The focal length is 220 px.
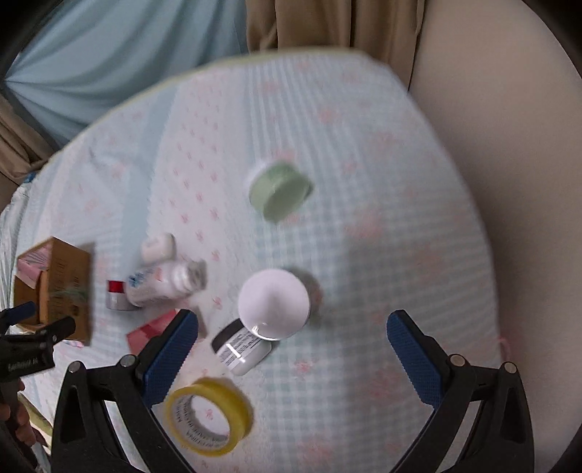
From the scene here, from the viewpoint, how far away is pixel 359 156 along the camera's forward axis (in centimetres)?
30.2

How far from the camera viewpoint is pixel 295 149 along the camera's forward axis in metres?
0.317

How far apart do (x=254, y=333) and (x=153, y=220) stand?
24.5cm

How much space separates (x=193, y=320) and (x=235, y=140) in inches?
12.52

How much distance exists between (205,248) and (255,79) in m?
0.385

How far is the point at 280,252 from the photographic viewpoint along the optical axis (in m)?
0.275

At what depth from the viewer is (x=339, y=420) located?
205mm

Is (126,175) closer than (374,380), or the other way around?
(374,380)

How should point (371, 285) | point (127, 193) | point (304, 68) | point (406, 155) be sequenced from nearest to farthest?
point (371, 285) < point (406, 155) < point (127, 193) < point (304, 68)

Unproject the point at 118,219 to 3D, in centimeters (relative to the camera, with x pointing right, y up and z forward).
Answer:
(-31.9, 5.3, 32.1)

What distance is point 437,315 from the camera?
22.9 cm

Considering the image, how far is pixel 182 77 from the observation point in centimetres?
44.1

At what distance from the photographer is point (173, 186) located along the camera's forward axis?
323 millimetres

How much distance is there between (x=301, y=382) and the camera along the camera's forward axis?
0.742ft

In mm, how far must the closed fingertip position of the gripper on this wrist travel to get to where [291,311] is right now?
92

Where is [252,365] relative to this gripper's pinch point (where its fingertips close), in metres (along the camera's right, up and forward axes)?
(-0.042, -0.091, 0.085)

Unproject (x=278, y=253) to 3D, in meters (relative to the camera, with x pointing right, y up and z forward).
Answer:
(-0.015, -0.007, 0.275)

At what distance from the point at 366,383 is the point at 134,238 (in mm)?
400

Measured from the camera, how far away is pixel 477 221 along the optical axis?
0.847 ft

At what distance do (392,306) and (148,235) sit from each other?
0.364 metres

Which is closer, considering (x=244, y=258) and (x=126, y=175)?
(x=244, y=258)

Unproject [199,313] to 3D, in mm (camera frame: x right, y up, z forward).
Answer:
(-118, -85, 263)

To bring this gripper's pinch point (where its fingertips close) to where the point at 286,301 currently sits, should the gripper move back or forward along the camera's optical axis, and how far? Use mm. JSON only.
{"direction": "forward", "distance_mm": 91}

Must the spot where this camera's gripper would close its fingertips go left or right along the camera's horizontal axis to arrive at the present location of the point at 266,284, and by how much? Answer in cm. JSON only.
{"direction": "left", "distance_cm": 2.6}

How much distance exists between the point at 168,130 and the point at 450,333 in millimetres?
602

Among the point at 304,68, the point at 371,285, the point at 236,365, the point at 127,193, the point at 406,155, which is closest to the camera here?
the point at 236,365
